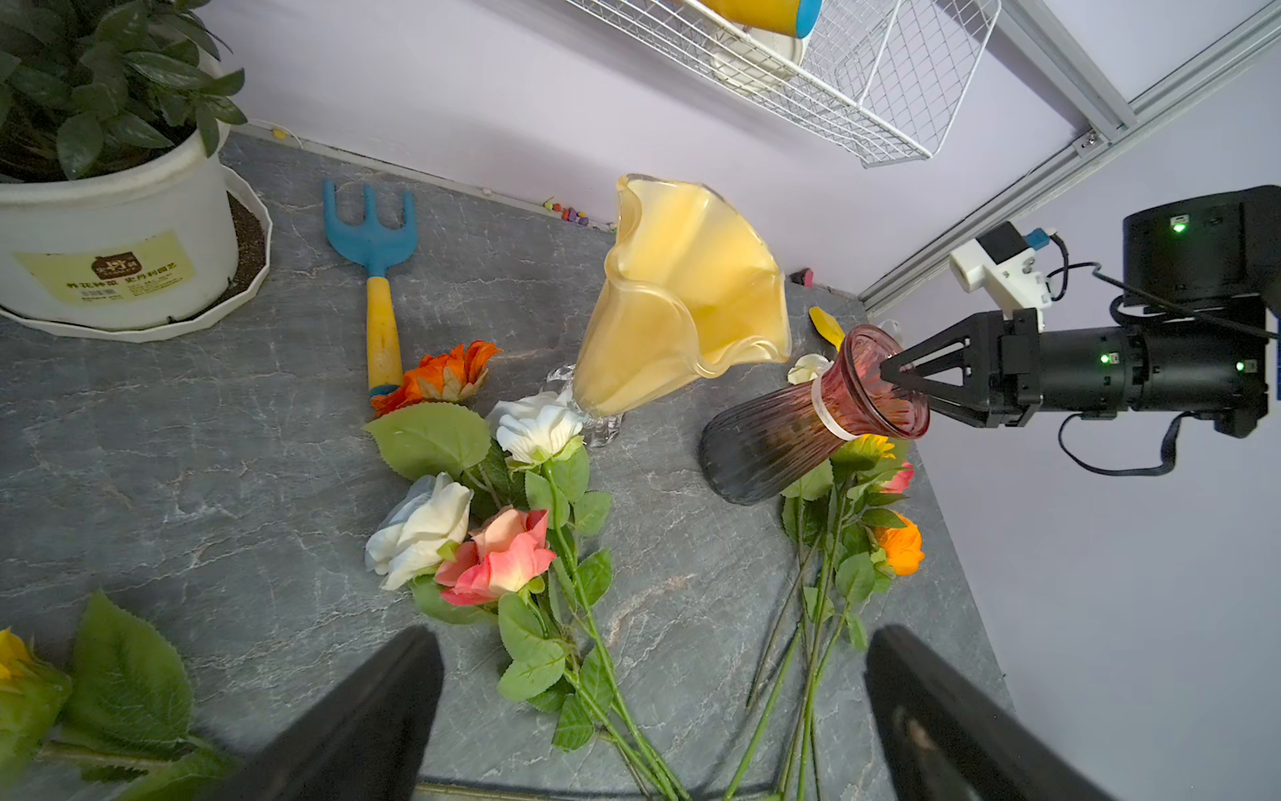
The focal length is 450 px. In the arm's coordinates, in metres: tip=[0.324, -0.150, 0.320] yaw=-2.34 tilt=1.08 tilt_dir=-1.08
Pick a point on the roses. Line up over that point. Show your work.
Roses: at (500, 555)
Spot straight below the gripper: (435, 668)
Error right in the image ≈ 0.020 m
Error up in the image ≈ 0.064 m
Image right, in the arm's axes = (cos(yaw), sin(yaw)) = (cos(-2.34), sin(-2.34)) = (-0.696, -0.718)
Image up, in the arm's axes = (-sin(yaw), cos(yaw)) = (0.718, -0.696)
Move = error right × image right + error up × image up = 0.020 × (-0.696, -0.718) + 0.064 × (0.718, -0.696) = (0.032, -0.059) m
Target = tip + move = (0.324, -0.150) + (0.032, -0.059) = (0.356, -0.209) m
Length of the move = √(0.032² + (-0.059)²) = 0.067 m
Lined up already (within 0.02 m)? 0.067 ≥ 0.02, so no
